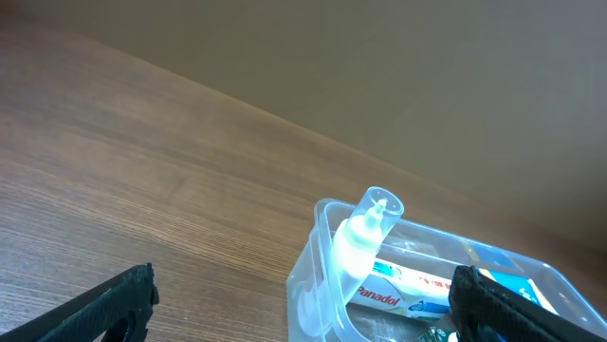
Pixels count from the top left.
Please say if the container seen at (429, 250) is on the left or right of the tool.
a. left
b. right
b.
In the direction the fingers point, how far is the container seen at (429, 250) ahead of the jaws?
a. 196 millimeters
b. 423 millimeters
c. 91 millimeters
a.
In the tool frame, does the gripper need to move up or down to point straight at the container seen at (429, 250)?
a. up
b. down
b.
